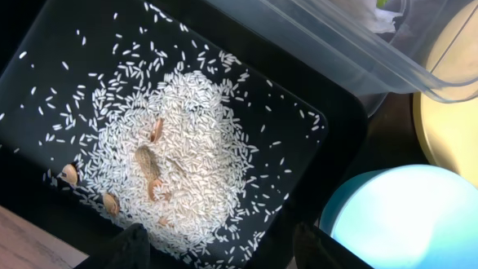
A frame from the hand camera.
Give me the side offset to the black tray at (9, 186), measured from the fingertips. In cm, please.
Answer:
Just about 15.1 cm left.
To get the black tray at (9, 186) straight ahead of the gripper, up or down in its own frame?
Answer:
Move down.
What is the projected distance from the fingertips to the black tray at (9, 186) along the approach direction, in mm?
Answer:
Approximately 86 mm.
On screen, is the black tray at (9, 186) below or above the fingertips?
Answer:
The black tray at (9, 186) appears above the fingertips in the image.
